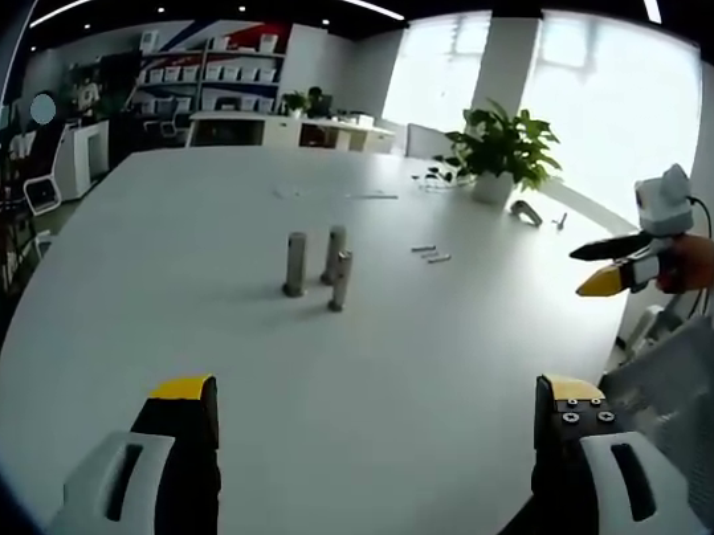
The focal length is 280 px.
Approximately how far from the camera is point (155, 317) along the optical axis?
21.6 centimetres

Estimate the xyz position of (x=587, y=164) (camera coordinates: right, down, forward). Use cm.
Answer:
(195.7, -86.4, 167.5)

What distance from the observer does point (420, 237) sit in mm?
488

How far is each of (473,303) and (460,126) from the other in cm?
326.1

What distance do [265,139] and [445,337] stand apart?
2873 mm

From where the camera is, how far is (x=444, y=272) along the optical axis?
0.395 metres

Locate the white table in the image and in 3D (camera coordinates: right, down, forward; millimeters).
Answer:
(166,331), at (-173, 59, 207)

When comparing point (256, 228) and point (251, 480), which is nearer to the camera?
point (251, 480)

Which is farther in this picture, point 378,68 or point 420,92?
point 378,68

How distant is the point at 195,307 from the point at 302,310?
0.361 ft

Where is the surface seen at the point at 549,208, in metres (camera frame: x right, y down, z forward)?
(0.979, -0.296, 1.172)

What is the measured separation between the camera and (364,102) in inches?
172.01

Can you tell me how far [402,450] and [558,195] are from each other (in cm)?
261.6

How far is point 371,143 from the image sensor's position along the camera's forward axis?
10.363ft

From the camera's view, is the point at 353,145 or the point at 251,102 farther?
the point at 251,102

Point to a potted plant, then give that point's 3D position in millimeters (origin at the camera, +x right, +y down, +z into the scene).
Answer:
(497, 152), at (448, -367, 767)

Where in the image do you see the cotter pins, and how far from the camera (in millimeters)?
(437, 257), 432 millimeters

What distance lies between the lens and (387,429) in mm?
181

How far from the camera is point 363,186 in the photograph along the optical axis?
0.703 metres

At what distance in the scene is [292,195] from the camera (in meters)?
0.547
